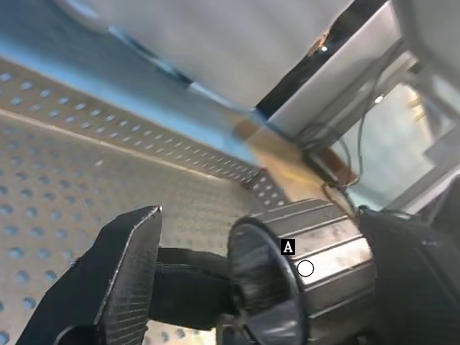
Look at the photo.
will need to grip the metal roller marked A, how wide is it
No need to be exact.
4 cm
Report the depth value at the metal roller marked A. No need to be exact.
9 cm
